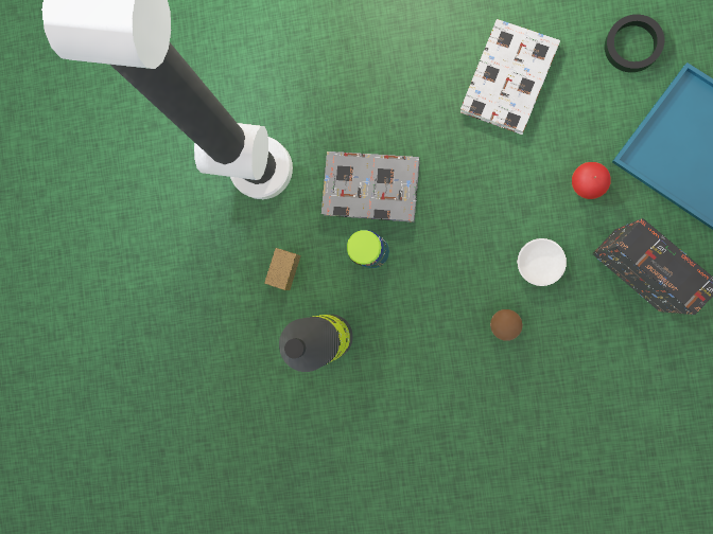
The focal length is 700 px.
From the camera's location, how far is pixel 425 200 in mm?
1354

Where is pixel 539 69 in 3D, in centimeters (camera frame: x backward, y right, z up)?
(-130.7, 34.1, 36.9)

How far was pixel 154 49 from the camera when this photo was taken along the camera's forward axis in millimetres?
773

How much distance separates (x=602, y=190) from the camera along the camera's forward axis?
1.257 m

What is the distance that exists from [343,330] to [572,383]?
438mm

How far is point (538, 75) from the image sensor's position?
1.307 meters

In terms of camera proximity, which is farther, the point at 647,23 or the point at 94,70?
the point at 94,70

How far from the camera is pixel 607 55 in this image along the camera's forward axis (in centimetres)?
130.7

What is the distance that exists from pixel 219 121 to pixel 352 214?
38.5cm

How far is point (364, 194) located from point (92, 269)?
589 mm

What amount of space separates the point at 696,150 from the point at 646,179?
106 millimetres

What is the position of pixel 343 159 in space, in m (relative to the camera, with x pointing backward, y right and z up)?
(-1.354, -0.026, 0.208)

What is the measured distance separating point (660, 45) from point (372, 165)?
568mm

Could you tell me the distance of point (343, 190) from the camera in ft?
4.433

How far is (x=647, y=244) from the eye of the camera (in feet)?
3.616

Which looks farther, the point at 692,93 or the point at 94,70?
the point at 94,70

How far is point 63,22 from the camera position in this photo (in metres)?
0.732

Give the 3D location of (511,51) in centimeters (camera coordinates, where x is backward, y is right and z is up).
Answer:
(-131.6, 29.2, 40.6)

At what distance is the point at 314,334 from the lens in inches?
43.69

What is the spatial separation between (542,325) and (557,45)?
52.5 centimetres
